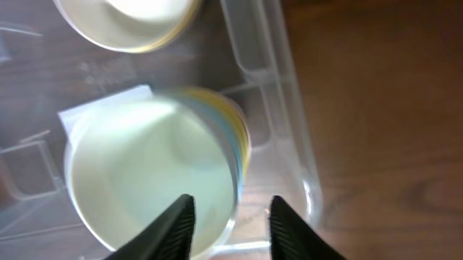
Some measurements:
[request] If I wanted my jaws lined up with the container at (61, 73), how far would I slide sideways?
A. 8 inches to the right
B. 8 inches to the left
[reply] B. 8 inches to the left
[request] Looking at the wrist feed, should the fingers be moved up or down to point at the container at (61, 73)?
A. up
B. down
[reply] A. up
[request] Question for the scene: gripper goes 4 inches ahead in its facing direction — is the container at (61, 73) still beyond it?
A. Yes
B. No
[reply] A. Yes
